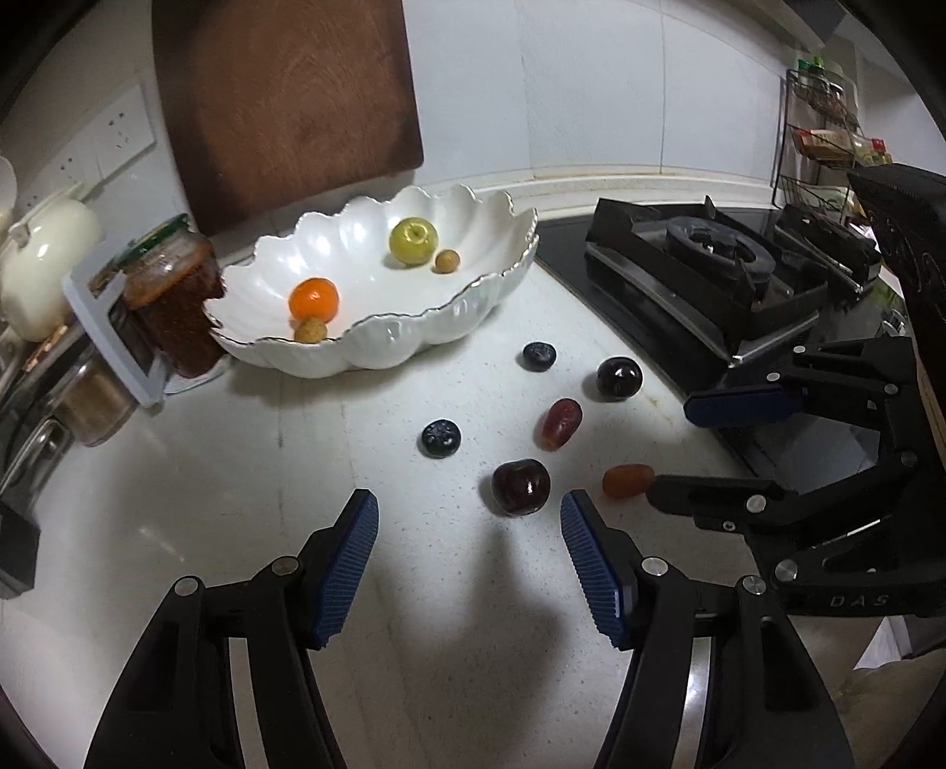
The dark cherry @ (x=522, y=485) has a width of 2.8 cm.
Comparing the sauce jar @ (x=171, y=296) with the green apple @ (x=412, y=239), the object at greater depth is the green apple.
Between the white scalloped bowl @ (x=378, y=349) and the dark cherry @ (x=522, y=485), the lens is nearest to the dark cherry.
